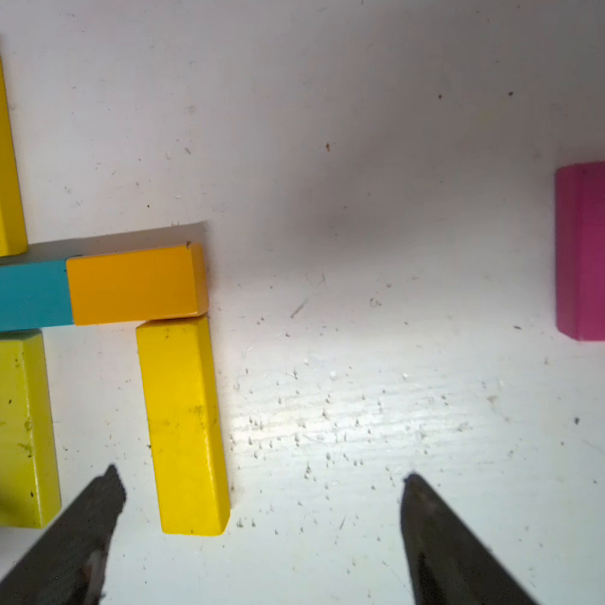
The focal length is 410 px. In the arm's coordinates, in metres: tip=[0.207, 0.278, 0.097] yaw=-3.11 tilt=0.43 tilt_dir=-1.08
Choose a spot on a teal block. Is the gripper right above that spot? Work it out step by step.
Teal block: at (11, 297)
Where the gripper would land: (291, 372)
Error right in the picture ≈ -0.128 m
Error up in the picture ≈ 0.030 m
Picture right, in the arm's axes = (cos(yaw), sin(yaw)) = (cos(-3.11), sin(-3.11)) = (-1.000, -0.032)
Picture up, in the arm's axes = (-sin(yaw), cos(yaw)) = (0.032, -1.000)
Move = error right * picture right + error up * picture up = -0.128 * (-1.000, -0.032) + 0.030 * (0.032, -1.000) = (0.129, -0.026) m
Target = tip + move = (0.207, 0.278) + (0.129, -0.026) = (0.336, 0.252) m
Distance to move = sqrt(0.129^2 + (-0.026)^2) = 0.132 m
Lined up (within 0.02 m)? 0.132 >= 0.02, so no
